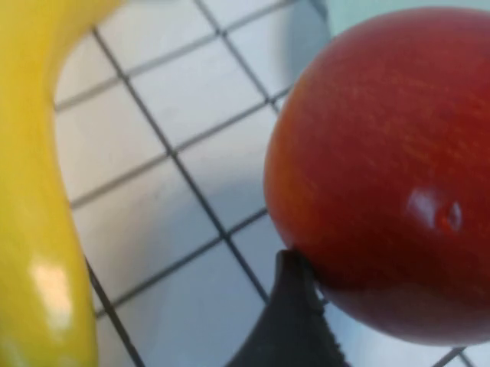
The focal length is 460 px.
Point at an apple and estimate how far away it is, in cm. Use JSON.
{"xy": [383, 177], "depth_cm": 8.7}
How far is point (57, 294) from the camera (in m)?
0.130
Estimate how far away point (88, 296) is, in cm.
13.8
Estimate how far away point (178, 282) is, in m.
0.160
